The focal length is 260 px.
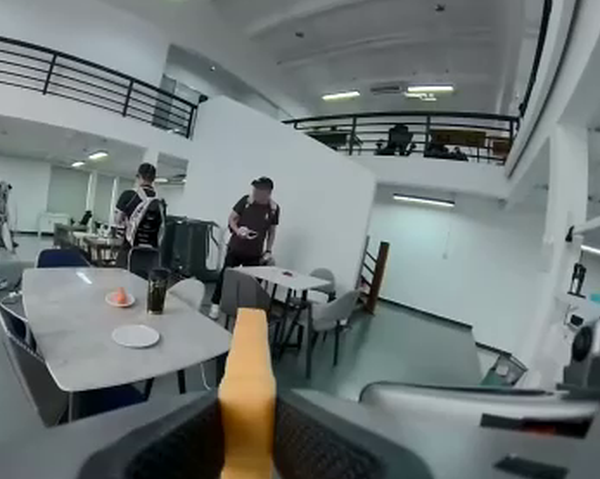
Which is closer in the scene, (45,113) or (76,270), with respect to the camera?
(76,270)

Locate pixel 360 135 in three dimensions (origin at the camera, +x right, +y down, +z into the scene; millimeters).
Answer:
(1227, -2036, 5107)

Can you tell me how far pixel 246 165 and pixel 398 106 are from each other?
202.17 inches

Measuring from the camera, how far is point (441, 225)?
502.7 centimetres

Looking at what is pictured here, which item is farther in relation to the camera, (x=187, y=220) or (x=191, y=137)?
(x=191, y=137)

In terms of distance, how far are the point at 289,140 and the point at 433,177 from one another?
246.3 centimetres

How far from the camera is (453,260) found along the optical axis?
4.90 meters

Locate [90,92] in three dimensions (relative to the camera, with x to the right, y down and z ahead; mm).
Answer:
(-3341, -2597, 3223)

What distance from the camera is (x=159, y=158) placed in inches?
185.24

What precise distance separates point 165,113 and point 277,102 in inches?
127.67

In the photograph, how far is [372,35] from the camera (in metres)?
5.03

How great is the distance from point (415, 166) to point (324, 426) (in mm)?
4947

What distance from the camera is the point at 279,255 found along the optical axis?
3.69 m

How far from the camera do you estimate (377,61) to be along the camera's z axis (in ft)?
19.12

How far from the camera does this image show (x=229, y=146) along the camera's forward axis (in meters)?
4.21

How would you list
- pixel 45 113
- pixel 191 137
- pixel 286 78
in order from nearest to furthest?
1. pixel 45 113
2. pixel 191 137
3. pixel 286 78

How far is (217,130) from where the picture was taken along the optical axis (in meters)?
4.37

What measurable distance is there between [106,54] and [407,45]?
5.97 metres

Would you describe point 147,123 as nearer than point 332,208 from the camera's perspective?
No

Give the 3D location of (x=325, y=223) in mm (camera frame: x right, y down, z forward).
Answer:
(338, -202, 3439)

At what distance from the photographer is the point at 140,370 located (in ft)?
1.79

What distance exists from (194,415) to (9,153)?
7.23m

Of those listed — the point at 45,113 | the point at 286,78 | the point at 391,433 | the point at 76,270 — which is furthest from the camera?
the point at 286,78
